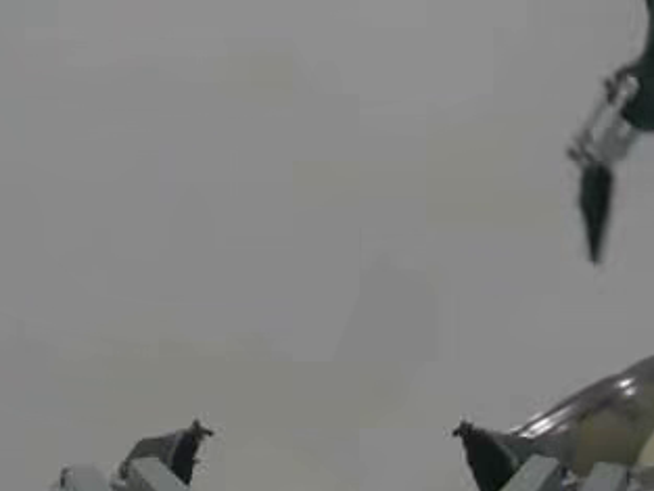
**Out of the spot at pixel x=598, y=360 and the spot at pixel x=540, y=429, which one is the farther away? Format: JSON**
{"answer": "spot at pixel x=598, y=360"}

**How far away does the spot at pixel x=128, y=320 sit from the point where this was shot in cm? Format: JSON**
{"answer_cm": 67.4}

**Kindly provide the distance between the spot at pixel x=40, y=268 and the spot at pixel x=207, y=285. (in cm) Format: JSON**
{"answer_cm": 16.6}

**How far does the spot at pixel x=644, y=235 lie from the point of view of this shot in cm? Format: JSON**
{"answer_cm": 81.5}

**Can you tell how far the spot at pixel x=40, y=268 is from the camera in cm? Format: JSON**
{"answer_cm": 66.9}

